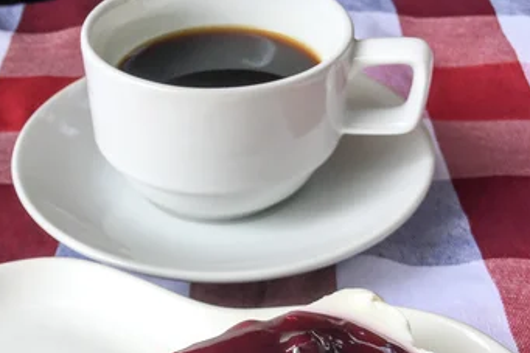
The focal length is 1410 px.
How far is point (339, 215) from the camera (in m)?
0.426
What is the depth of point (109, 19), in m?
0.434
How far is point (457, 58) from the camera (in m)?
0.526
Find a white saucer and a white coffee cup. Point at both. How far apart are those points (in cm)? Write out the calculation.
White saucer: pixel (215, 249), depth ~ 41.5 cm
White coffee cup: pixel (233, 120), depth ~ 39.5 cm
Offset in the image plane ~ 3.5 cm
Depth offset = 41.5 - 39.5 = 2.0 cm
Straight-line distance = sqrt(offset in the image plane**2 + depth offset**2) = sqrt(3.5**2 + 2.0**2) = 4.0 cm
